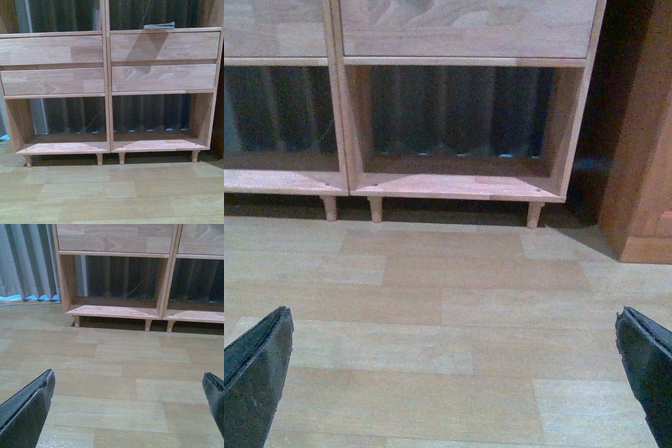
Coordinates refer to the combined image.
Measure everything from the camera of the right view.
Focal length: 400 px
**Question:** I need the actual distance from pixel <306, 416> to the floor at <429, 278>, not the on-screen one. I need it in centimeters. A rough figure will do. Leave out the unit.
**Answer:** 43

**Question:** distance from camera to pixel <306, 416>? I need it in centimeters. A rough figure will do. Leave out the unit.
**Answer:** 64

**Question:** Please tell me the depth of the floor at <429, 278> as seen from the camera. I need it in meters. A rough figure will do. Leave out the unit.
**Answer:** 0.97

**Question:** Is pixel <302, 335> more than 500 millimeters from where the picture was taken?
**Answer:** Yes

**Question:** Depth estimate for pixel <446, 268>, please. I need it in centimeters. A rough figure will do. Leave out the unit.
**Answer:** 100

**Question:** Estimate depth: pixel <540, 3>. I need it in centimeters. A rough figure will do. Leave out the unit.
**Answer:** 85

